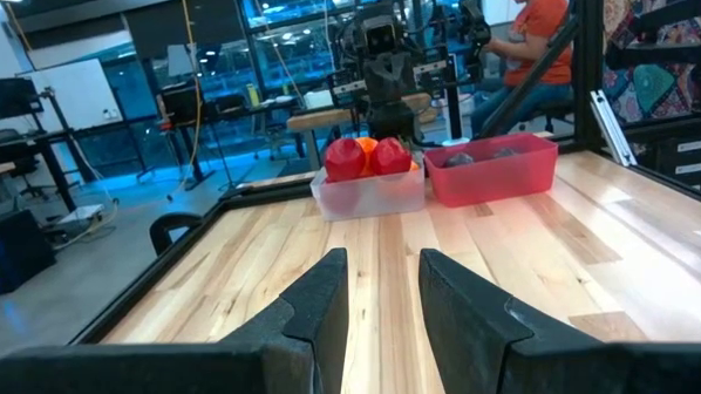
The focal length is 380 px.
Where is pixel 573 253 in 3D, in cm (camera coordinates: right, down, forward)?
(24.2, 6.2, 41.0)

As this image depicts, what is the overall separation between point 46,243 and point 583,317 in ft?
12.26

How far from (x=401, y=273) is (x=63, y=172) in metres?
4.12

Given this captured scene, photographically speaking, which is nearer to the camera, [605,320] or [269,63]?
[605,320]

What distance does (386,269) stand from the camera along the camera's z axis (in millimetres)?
459

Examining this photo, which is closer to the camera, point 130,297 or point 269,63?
point 130,297

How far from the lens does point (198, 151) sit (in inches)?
149.01

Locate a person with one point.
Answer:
(538, 35)

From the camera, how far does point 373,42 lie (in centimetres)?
56.8

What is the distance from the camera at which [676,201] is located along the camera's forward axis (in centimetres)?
47.1

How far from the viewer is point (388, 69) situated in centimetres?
56.3

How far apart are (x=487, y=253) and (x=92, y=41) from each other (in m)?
4.41

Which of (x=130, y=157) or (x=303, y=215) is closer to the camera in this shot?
(x=303, y=215)

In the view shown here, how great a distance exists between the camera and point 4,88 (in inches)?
109.83

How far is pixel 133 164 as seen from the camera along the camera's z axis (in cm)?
392.6

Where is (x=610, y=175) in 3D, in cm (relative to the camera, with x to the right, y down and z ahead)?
(40.0, -3.3, 58.3)

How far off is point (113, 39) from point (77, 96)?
0.68 metres

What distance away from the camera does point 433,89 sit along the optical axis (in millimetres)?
614
